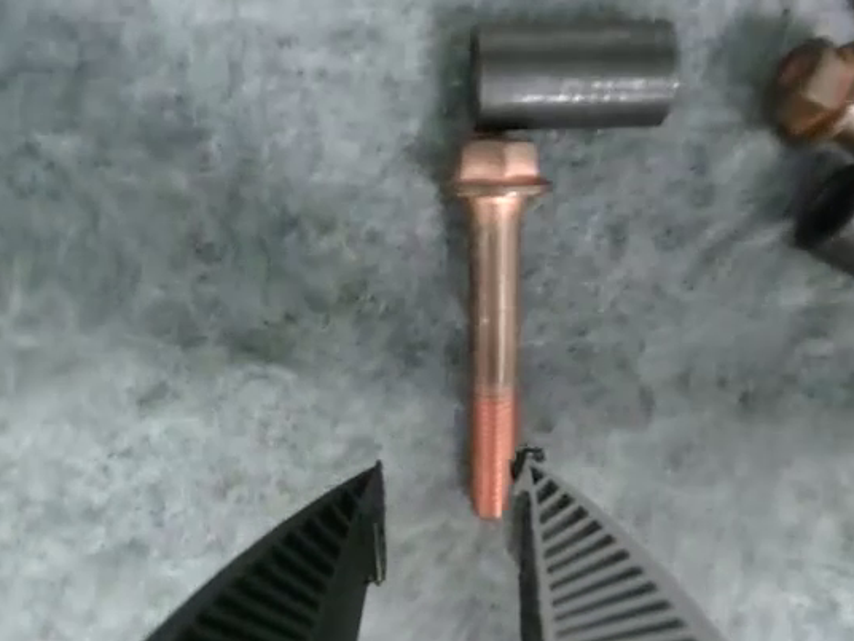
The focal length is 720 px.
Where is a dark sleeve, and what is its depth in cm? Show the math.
Position in the image: (572, 72)
Edges: (472, 77), (677, 70)
Size in pixels = sqrt((677 - 472)**2 + (77 - 70)**2) = 205 px
Actual size ~ 3.5 cm
Depth = focal length * actual size / size in pixels = 720 * 3.5 / 205 = 12.3 cm
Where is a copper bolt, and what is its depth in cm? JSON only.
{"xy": [493, 319], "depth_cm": 13.4}
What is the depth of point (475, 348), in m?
0.138
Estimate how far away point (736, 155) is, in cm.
13.9
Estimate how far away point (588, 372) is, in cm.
14.7
